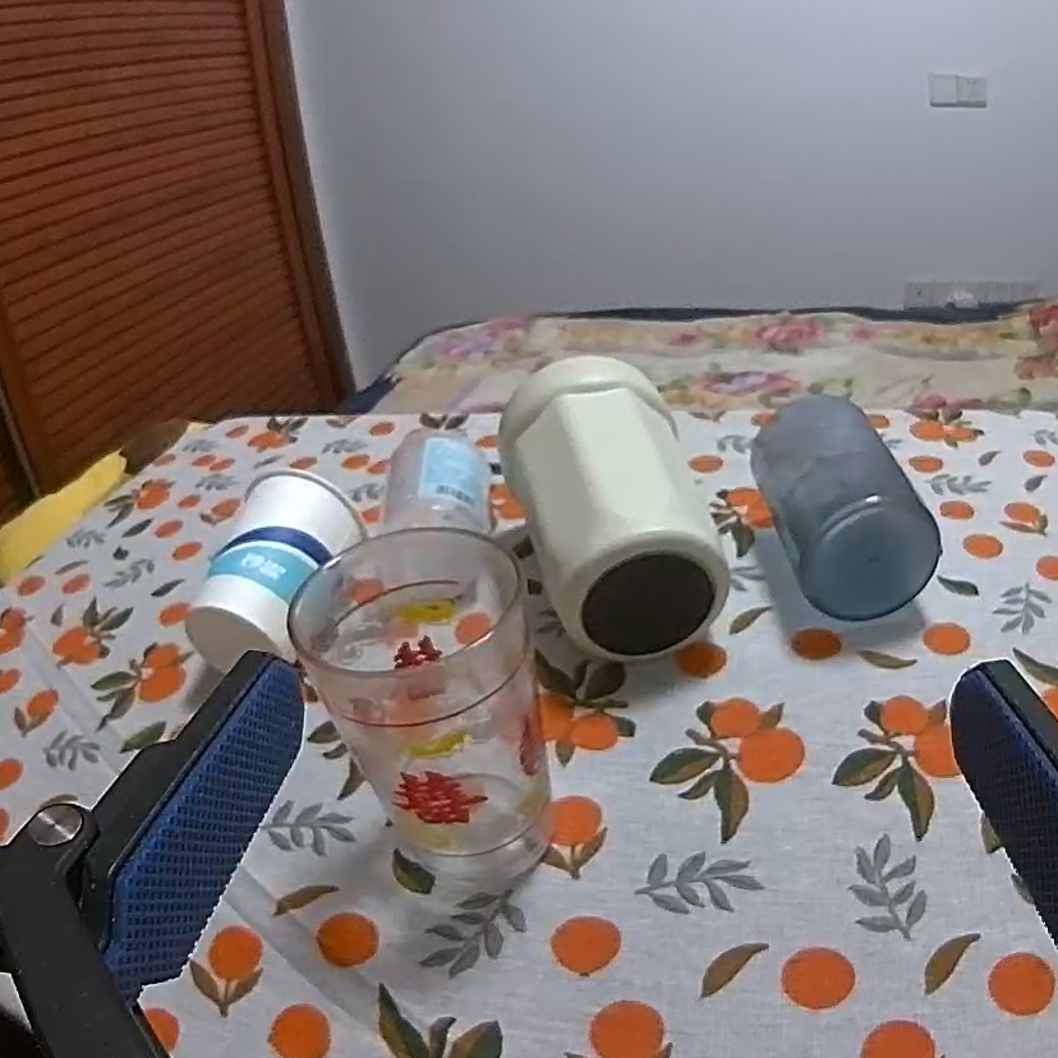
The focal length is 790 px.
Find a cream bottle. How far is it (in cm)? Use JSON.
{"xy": [611, 519], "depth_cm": 29.1}
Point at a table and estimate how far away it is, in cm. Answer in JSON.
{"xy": [777, 865], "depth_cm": 21.9}
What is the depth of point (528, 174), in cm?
222.9
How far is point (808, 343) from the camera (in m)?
1.378
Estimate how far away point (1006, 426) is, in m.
0.466
